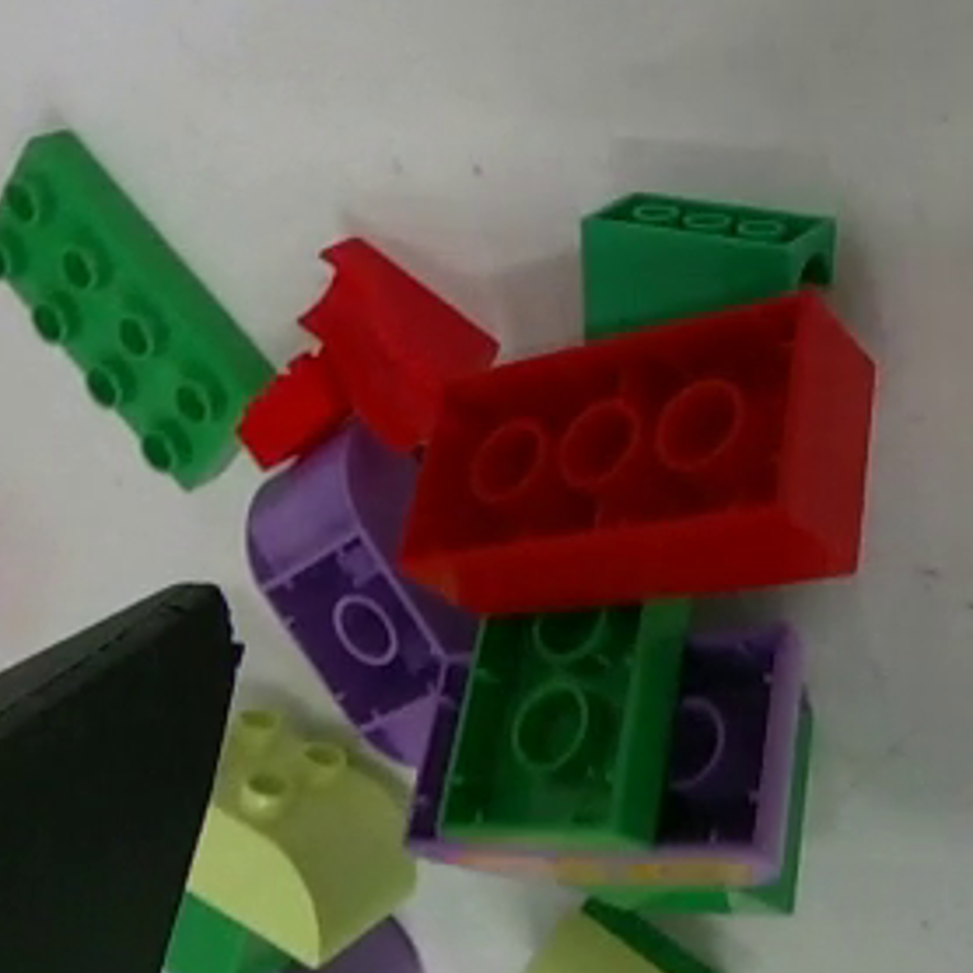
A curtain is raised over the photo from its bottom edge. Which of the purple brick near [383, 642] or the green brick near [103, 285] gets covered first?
the purple brick
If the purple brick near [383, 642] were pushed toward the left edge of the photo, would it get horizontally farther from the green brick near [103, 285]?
no
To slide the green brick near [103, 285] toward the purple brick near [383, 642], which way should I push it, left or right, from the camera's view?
right
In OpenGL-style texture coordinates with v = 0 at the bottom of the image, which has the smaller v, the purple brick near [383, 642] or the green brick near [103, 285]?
the purple brick
